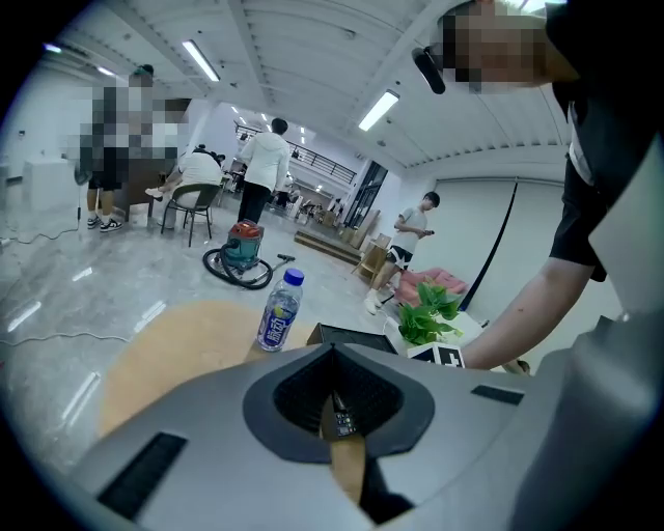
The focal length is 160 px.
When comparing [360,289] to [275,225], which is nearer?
[360,289]

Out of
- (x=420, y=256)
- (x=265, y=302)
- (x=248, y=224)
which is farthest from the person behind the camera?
(x=420, y=256)

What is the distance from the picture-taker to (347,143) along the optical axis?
309.4cm

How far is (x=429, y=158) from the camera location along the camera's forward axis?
8.315 feet

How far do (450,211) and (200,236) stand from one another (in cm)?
379.8

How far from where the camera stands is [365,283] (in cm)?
271.3

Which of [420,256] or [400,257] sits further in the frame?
[420,256]

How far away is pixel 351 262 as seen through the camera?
363.6cm

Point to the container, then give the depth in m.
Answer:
(353, 335), 0.419 m

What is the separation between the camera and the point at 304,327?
0.473 meters

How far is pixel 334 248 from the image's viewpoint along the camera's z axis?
3.683m

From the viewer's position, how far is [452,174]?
7.065 feet

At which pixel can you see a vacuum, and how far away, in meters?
[244,255], 1.371 meters

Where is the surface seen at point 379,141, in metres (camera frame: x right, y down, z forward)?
(0.915, -2.318, 2.360)

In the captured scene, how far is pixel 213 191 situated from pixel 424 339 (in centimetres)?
203.1

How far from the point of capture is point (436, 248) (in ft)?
7.836

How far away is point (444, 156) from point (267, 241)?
363.9 centimetres

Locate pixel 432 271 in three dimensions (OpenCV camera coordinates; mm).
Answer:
(1542, 60, 2112)

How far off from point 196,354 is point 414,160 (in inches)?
170.01
